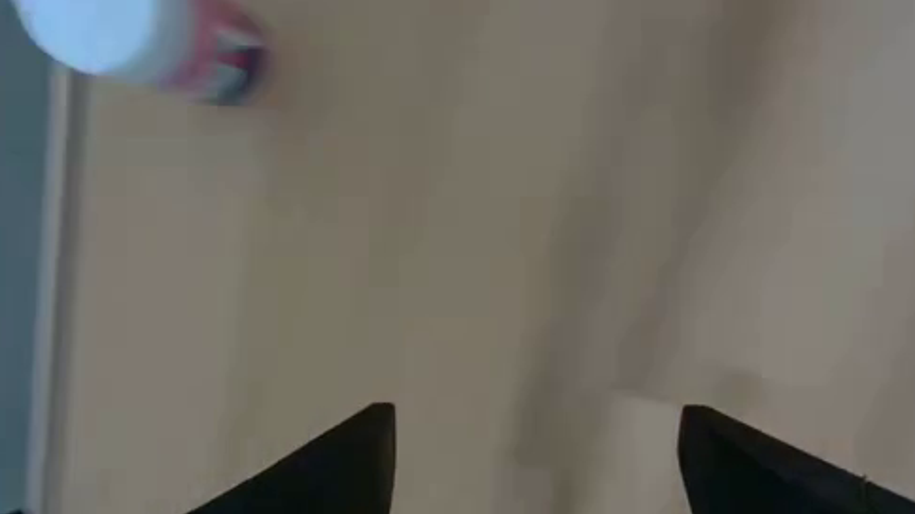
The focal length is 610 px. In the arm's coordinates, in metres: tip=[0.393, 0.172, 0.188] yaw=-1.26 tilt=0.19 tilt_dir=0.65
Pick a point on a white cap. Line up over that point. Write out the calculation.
White cap: at (114, 29)
Where the gripper would land: (541, 303)
Gap right in the picture ≈ -0.114 m
Gap up in the picture ≈ 0.088 m
Picture right, in the arm's axes = (cos(yaw), sin(yaw)) = (cos(-1.26), sin(-1.26)) = (0.306, -0.952)
Picture up, in the arm's axes = (-sin(yaw), cos(yaw)) = (0.952, 0.306)
Move = gap right * picture right + gap up * picture up = -0.114 * (0.306, -0.952) + 0.088 * (0.952, 0.306) = (0.049, 0.135) m
Target = tip + move = (0.393, 0.172) + (0.049, 0.135) = (0.442, 0.307) m
Distance to move = sqrt(0.049^2 + 0.135^2) = 0.144 m
Lined up to begin with (within 0.02 m)? 0.144 >= 0.02, so no
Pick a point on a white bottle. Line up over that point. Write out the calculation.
White bottle: at (155, 34)
Where the gripper would land: (541, 303)
Gap right in the picture ≈ -0.107 m
Gap up in the picture ≈ 0.089 m
Picture right, in the arm's axes = (cos(yaw), sin(yaw)) = (cos(-1.26), sin(-1.26)) = (0.306, -0.952)
Picture up, in the arm's axes = (-sin(yaw), cos(yaw)) = (0.952, 0.306)
Move = gap right * picture right + gap up * picture up = -0.107 * (0.306, -0.952) + 0.089 * (0.952, 0.306) = (0.052, 0.129) m
Target = tip + move = (0.393, 0.172) + (0.052, 0.129) = (0.445, 0.301) m
Distance to move = sqrt(0.052^2 + 0.129^2) = 0.139 m
Lined up to begin with (within 0.02 m)? 0.139 >= 0.02, so no
